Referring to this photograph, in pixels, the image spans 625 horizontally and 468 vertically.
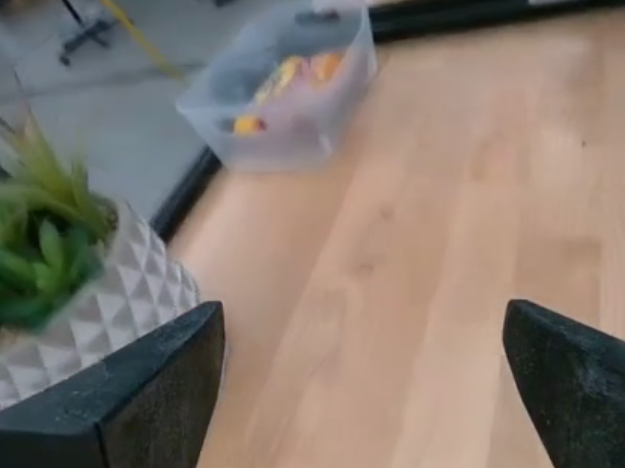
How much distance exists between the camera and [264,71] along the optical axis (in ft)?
1.89

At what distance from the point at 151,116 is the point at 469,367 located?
2855 mm

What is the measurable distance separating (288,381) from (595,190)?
23.8cm

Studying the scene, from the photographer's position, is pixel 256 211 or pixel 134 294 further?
pixel 256 211

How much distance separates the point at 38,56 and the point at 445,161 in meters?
5.25

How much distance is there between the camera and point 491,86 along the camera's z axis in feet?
1.44

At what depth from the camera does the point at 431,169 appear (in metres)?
0.39

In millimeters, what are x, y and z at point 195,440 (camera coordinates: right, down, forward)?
(-21, 38, 89)

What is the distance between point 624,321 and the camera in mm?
255

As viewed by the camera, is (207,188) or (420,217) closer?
(420,217)

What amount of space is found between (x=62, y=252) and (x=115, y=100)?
3.32m

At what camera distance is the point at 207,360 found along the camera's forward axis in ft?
0.31

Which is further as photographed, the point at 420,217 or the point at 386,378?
the point at 420,217

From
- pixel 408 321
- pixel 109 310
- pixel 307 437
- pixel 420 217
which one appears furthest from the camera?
pixel 420 217

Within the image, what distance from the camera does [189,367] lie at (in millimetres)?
85

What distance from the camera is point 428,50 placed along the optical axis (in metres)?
0.52

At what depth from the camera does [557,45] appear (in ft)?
1.46

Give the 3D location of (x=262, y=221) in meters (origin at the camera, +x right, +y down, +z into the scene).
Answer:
(-0.043, -0.010, 0.426)

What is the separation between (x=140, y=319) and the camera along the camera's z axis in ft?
0.84

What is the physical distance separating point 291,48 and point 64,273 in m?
0.42

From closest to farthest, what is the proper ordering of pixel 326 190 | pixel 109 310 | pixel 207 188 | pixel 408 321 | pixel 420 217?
1. pixel 109 310
2. pixel 408 321
3. pixel 420 217
4. pixel 326 190
5. pixel 207 188

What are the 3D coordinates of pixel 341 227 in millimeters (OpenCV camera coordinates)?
(23, -4, 385)

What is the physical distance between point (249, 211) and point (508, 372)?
0.864 feet
